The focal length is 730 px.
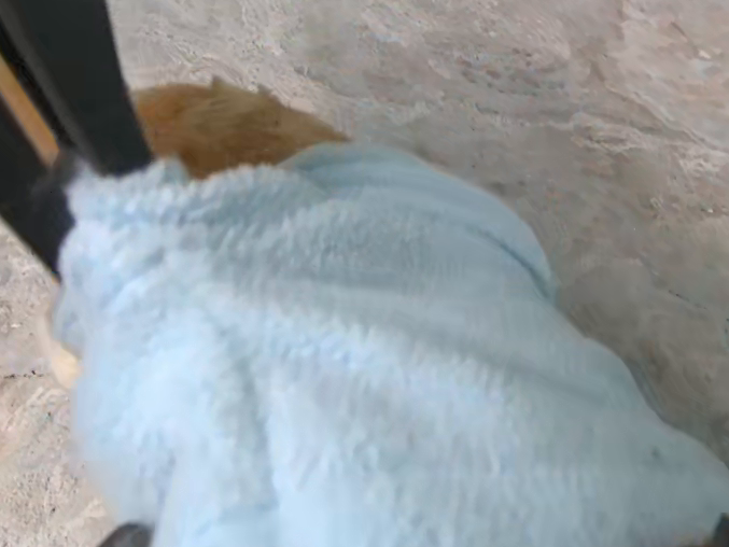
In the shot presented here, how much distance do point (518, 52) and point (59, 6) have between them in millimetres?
344

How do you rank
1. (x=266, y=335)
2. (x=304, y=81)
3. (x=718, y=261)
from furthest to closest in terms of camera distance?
(x=304, y=81) > (x=718, y=261) > (x=266, y=335)

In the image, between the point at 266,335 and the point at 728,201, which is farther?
the point at 728,201

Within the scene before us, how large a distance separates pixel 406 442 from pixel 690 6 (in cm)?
42.0

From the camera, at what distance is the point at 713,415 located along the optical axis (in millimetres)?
278

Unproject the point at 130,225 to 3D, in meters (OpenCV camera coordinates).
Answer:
(-0.031, -0.007, 0.103)

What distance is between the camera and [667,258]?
317 millimetres

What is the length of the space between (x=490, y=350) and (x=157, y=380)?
0.043 m

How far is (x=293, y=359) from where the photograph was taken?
0.311ft

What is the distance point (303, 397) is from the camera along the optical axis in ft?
0.300

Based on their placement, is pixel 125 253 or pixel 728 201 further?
pixel 728 201

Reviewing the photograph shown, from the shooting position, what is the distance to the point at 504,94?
0.381 m

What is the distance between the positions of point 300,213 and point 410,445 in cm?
3.8

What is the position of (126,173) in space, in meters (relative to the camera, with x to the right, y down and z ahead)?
(-0.033, -0.014, 0.105)

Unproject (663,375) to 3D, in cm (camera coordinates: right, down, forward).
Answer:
(11.9, 3.6, 28.7)

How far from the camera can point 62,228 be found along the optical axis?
0.104 meters

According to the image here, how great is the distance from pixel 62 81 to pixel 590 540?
0.282ft

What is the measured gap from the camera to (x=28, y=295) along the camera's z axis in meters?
0.324

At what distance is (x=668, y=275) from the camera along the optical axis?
31.2 cm

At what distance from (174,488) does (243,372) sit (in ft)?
0.045

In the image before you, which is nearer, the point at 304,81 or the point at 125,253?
the point at 125,253

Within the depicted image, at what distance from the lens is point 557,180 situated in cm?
34.6

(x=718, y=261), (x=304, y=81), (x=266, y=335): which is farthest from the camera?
(x=304, y=81)
